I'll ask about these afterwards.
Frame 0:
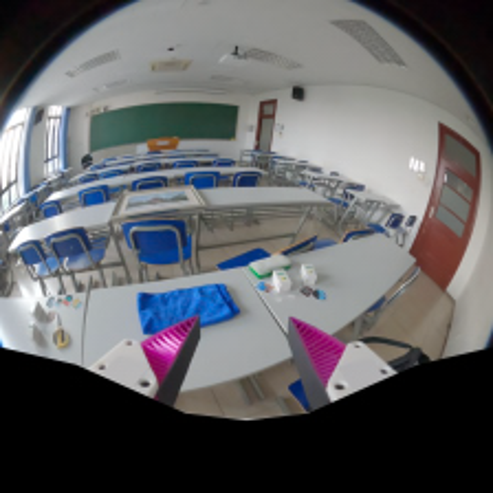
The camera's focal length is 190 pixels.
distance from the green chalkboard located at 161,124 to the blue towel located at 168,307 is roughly 6.70 m
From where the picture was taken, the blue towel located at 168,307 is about 0.51 m away.
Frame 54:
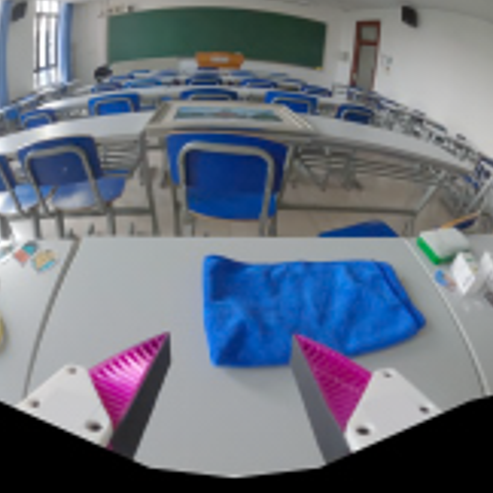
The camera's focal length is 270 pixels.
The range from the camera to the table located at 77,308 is 0.28 m.
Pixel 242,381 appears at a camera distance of 0.25 m.
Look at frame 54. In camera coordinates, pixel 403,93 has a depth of 3.81 m.
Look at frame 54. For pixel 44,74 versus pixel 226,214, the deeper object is pixel 44,74.
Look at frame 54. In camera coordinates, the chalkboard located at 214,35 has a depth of 4.73 m.
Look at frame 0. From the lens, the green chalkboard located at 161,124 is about 5.01 m away.
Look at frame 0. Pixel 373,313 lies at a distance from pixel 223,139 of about 7.12 m.
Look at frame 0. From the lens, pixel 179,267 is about 1.79 m away.
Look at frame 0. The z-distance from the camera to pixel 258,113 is 5.81 m.
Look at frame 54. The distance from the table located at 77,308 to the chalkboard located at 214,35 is 6.72 m.
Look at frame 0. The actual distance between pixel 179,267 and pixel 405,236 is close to 3.60 m.
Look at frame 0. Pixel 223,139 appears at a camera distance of 6.38 m.
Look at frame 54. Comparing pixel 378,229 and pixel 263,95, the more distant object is pixel 263,95.
